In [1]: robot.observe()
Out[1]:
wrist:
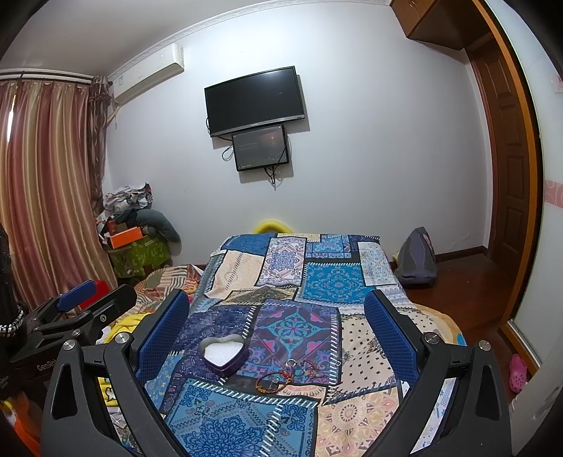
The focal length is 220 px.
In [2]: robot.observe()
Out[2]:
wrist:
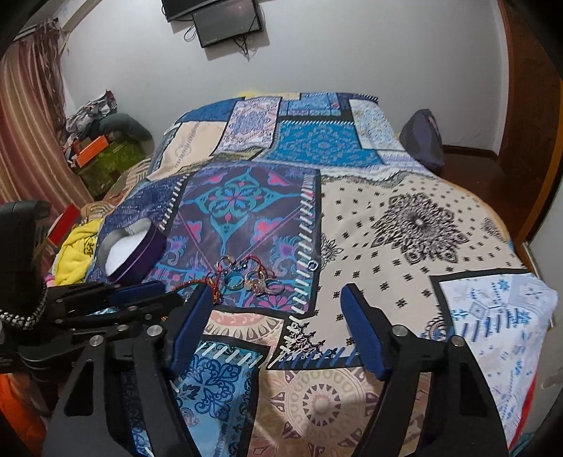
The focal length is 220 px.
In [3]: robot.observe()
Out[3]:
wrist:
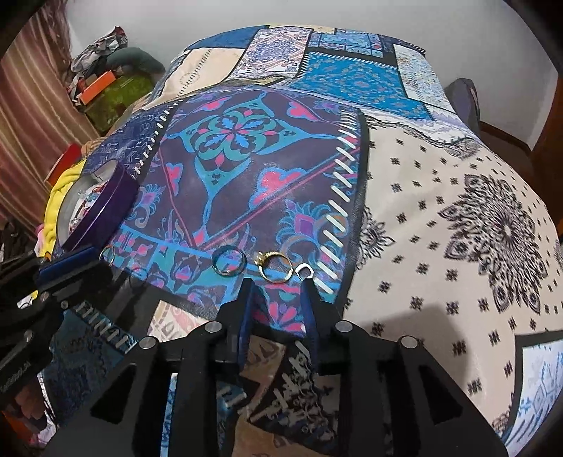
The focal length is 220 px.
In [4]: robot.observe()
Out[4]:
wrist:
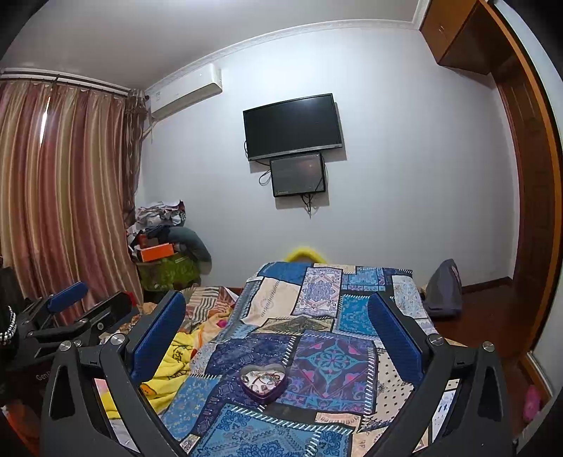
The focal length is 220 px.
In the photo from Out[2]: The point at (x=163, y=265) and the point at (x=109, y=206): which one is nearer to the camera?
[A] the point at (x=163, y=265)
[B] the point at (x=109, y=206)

[A] the point at (x=163, y=265)

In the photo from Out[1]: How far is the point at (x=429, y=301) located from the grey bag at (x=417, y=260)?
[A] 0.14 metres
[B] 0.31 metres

[B] 0.31 metres

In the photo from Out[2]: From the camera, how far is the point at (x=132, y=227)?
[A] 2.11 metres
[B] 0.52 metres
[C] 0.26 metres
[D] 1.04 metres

[C] 0.26 metres

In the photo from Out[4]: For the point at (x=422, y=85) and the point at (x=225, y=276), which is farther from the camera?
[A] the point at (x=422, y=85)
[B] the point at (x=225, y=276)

[B] the point at (x=225, y=276)

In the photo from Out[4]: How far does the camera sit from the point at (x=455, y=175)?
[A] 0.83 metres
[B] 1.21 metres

[B] 1.21 metres

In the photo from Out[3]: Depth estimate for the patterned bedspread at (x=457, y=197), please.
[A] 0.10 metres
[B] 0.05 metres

[A] 0.10 metres

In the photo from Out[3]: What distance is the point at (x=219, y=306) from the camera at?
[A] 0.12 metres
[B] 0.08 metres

[A] 0.12 metres

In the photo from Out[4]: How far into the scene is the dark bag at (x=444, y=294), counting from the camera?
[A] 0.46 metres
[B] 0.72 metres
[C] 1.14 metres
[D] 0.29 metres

[C] 1.14 metres

